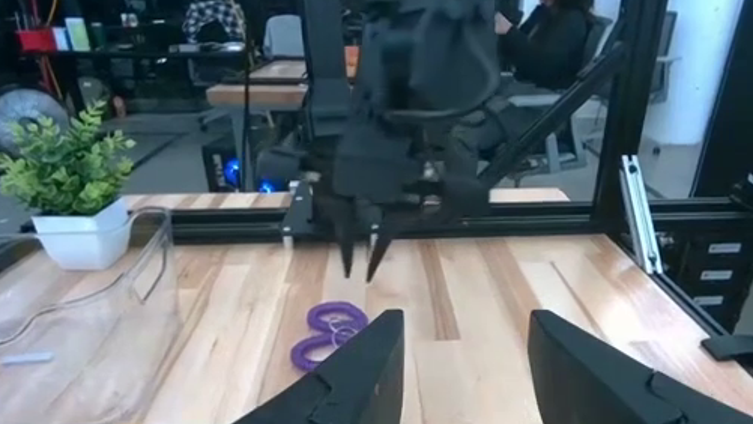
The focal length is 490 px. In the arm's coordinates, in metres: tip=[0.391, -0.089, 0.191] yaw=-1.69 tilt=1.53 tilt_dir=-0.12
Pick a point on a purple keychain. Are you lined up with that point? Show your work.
Purple keychain: at (337, 330)
Spot straight below the gripper: below the image
Error right in the image ≈ -0.096 m
Error up in the image ≈ 0.293 m
Image right, in the arm's axes = (cos(yaw), sin(yaw)) = (cos(-1.69), sin(-1.69)) = (-0.119, -0.993)
Image up, in the arm's axes = (-sin(yaw), cos(yaw)) = (0.993, -0.119)
Move = error right * image right + error up * image up = -0.096 * (-0.119, -0.993) + 0.293 * (0.993, -0.119) = (0.302, 0.060) m
New position = tip + move = (0.391, -0.089) + (0.302, 0.060) = (0.693, -0.029) m
Length of the move = sqrt(0.302^2 + 0.060^2) = 0.308 m
Lined up (within 0.02 m)? 0.308 >= 0.02, so no
